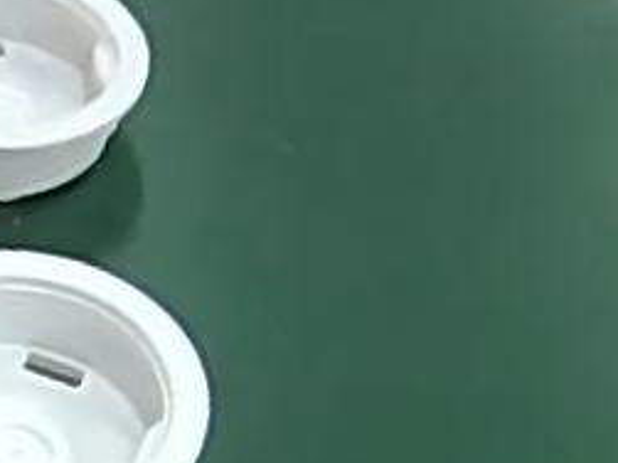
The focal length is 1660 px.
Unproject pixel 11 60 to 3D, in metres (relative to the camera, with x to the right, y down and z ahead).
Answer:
(-0.076, -0.044, 0.420)

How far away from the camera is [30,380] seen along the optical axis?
0.350 m

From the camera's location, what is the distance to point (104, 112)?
383 millimetres

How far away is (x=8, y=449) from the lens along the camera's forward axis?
1.095ft

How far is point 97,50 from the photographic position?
16.03 inches

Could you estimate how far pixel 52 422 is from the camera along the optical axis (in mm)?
343

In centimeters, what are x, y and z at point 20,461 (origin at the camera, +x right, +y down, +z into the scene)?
(-5.8, 4.7, 33.1)

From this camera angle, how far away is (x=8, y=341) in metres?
0.348

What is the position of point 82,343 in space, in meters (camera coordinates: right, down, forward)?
(-0.048, 0.024, 0.350)

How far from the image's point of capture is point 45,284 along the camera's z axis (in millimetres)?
345

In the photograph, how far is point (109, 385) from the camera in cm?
35.2

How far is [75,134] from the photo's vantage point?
374mm
